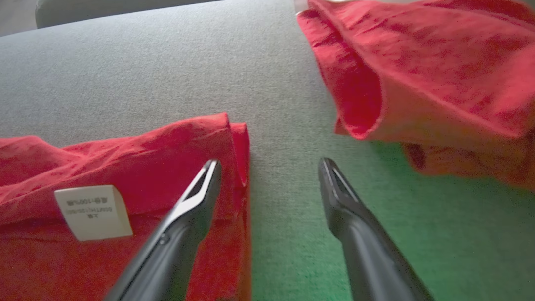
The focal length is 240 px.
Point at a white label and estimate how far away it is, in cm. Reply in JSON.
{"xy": [92, 207], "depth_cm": 10.9}
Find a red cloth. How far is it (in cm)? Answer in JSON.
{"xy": [452, 74], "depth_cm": 10.1}
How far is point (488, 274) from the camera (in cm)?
10.8
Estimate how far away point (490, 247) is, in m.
0.11
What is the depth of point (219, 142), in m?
0.11
